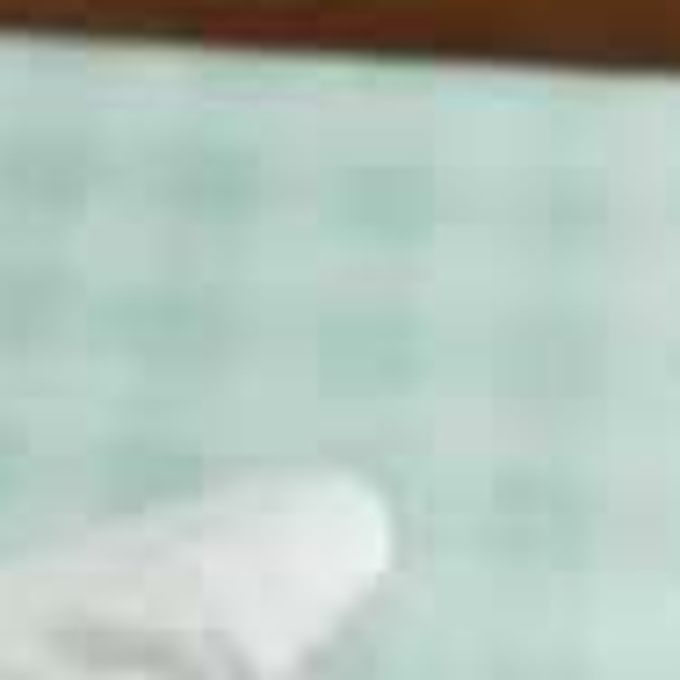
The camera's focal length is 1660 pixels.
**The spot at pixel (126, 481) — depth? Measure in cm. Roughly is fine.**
67

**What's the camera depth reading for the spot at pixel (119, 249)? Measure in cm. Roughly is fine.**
74

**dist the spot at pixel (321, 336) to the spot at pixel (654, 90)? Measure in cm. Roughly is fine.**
19

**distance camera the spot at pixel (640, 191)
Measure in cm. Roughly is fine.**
74

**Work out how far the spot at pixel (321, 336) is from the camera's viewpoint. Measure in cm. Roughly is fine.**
71

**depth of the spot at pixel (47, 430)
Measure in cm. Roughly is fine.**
69

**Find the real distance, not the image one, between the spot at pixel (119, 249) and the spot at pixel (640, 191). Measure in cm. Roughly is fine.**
23

